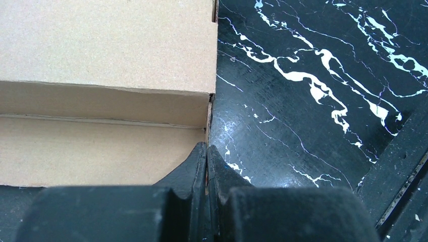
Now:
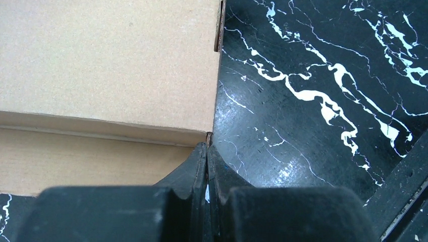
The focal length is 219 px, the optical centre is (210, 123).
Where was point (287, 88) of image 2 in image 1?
[276, 70]
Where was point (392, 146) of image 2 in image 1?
[383, 125]
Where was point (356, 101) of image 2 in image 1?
[344, 82]
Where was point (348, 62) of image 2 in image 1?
[334, 48]
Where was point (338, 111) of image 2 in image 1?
[327, 91]
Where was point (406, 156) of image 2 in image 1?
[397, 135]
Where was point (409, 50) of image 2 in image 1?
[390, 40]
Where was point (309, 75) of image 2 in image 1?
[296, 58]
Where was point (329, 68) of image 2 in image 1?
[316, 53]
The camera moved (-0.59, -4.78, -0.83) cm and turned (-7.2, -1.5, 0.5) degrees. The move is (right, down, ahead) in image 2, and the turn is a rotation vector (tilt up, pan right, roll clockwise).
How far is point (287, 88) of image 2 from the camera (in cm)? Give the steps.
Match in image 1: (276, 70)
Lens distortion: small
Without the rotation = (276, 70) rotated by (7.2, 1.5, -0.5) degrees = (284, 39)
Parallax in y = 39 - 88 = -49 px
Pixels from centre = 39 - 123 = -84 px
Depth = (focal length * move down - pixels from centre * move ahead) / parallax = (219 * (-4.78) - (-84) * (-0.83)) / (-49) = (-1046.82 - 69.72) / (-49) = -1116.54 / (-49) = 22.8 cm
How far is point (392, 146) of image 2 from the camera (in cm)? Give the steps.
Match in image 1: (383, 125)
Lens distortion: small
Without the rotation = (383, 125) rotated by (7.2, 1.5, -0.5) degrees = (394, 96)
Parallax in y = 96 - 146 = -50 px
Pixels from centre = 96 - 123 = -27 px
Depth = (focal length * move down - pixels from centre * move ahead) / parallax = (219 * (-4.78) - (-27) * (-0.83)) / (-50) = (-1046.82 - 22.41) / (-50) = -1069.23 / (-50) = 21.4 cm
